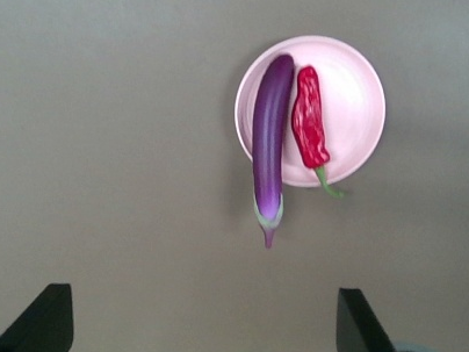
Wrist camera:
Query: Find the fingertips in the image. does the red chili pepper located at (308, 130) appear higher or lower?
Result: higher
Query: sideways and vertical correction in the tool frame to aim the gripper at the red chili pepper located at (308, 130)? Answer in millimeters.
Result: right 105mm, up 43mm
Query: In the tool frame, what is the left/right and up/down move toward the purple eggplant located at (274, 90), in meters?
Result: right 0.060m, up 0.094m
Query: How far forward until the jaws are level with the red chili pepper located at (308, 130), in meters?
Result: 0.420m
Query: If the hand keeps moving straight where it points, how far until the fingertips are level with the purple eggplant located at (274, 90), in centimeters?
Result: 40.5cm
